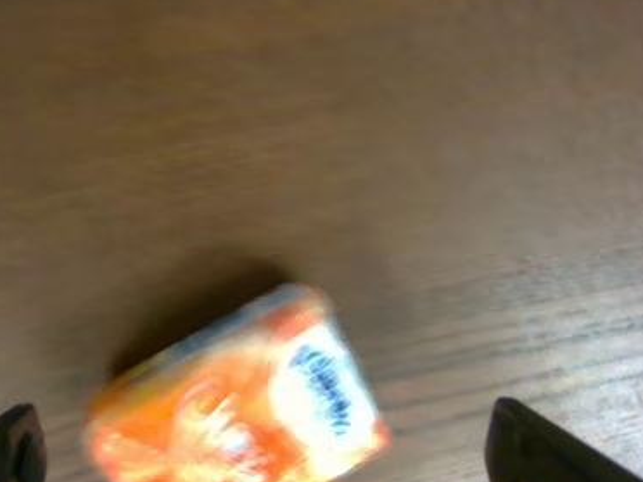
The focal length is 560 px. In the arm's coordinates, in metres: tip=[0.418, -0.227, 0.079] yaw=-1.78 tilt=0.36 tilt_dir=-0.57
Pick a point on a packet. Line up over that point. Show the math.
Packet: at (239, 420)
Where the gripper would land: (237, 333)
Error right in the image: about 0.001 m
Error up in the image: about -0.023 m
Image right, in the arm's axes = (cos(yaw), sin(yaw)) = (cos(-1.78), sin(-1.78)) = (-0.208, -0.978)
Image up, in the arm's axes = (-sin(yaw), cos(yaw)) = (0.978, -0.208)
Move = error right * image right + error up * image up = 0.001 * (-0.208, -0.978) + (-0.023) * (0.978, -0.208) = (-0.023, 0.004) m
Goal = tip + move = (0.418, -0.227) + (-0.023, 0.004) = (0.395, -0.223) m
Distance to move = sqrt((-0.023)^2 + 0.004^2) = 0.023 m
Lined up before moving (within 0.02 m)? 0.023 >= 0.02, so no
